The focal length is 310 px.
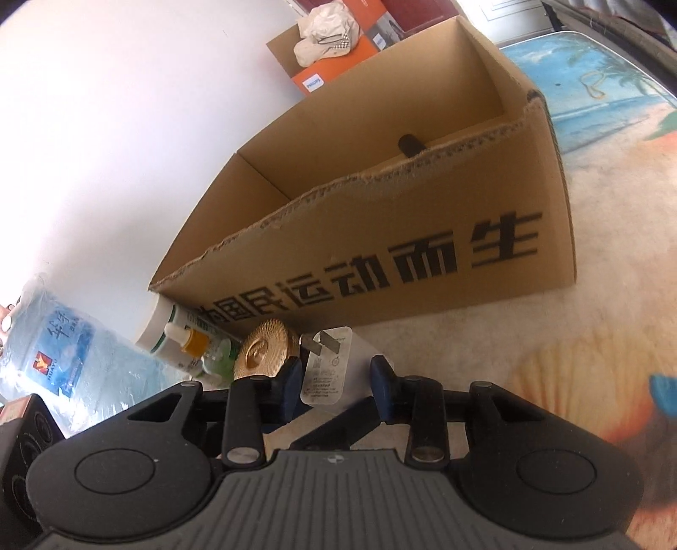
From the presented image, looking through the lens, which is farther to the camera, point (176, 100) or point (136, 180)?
point (176, 100)

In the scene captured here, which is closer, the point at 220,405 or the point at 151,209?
the point at 220,405

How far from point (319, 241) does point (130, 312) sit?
801 millimetres

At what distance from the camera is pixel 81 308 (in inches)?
24.15

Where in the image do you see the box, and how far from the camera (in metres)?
(380,237), 0.135 metres

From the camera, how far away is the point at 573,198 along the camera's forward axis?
0.158m

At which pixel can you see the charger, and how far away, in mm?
[326, 364], 141 mm

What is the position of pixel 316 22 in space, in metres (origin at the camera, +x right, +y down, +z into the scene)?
(-0.088, -1.149, 1.002)

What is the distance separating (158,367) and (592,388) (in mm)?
694

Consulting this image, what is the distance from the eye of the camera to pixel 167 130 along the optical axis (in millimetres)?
826

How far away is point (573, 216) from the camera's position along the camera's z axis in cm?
15.4

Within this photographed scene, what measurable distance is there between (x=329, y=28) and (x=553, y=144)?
1329mm

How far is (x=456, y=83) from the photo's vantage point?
23.0 centimetres

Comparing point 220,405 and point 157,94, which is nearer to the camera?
point 220,405

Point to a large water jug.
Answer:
(63,351)

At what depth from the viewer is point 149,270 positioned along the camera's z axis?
0.776m

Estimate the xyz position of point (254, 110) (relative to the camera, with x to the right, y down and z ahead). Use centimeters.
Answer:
(-33.4, -71.7, 109.6)

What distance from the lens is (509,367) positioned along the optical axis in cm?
14.0

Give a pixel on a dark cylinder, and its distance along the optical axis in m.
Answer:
(409, 145), 0.279 m

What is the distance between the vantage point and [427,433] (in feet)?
0.214

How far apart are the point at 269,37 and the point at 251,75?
35.4 centimetres
